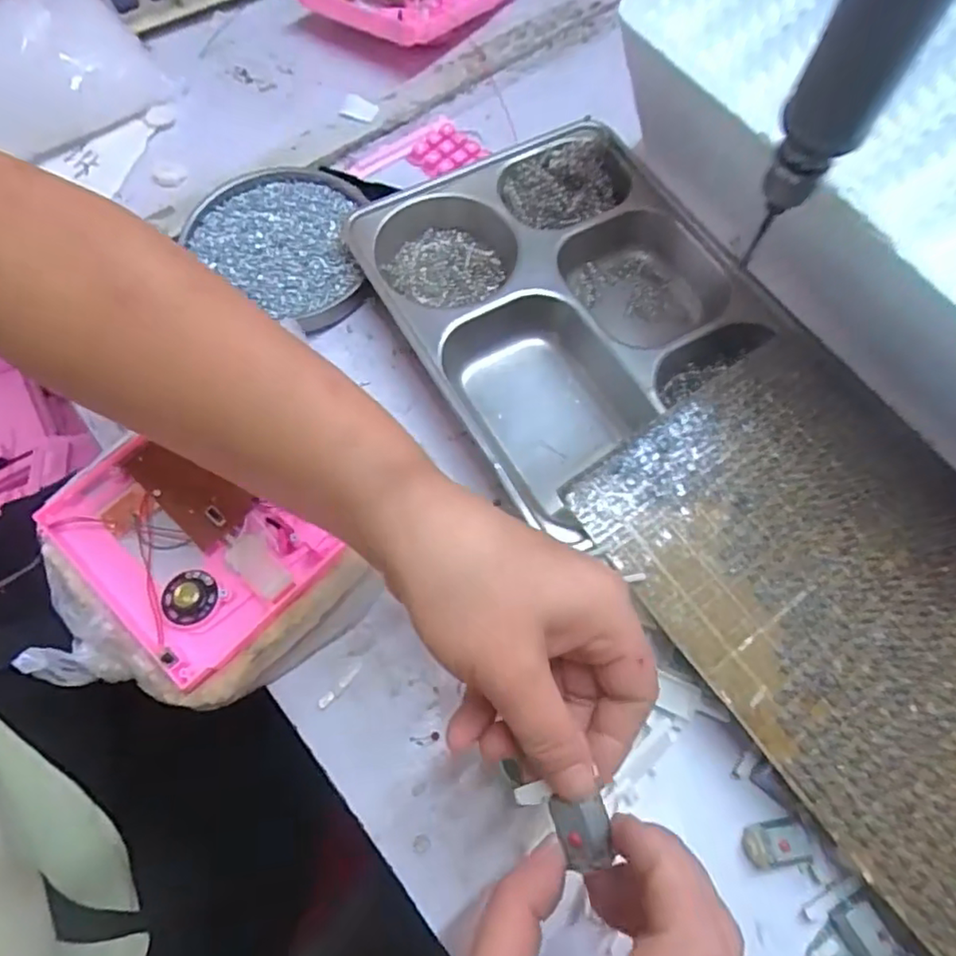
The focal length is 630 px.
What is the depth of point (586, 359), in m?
0.409
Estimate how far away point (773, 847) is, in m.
0.300
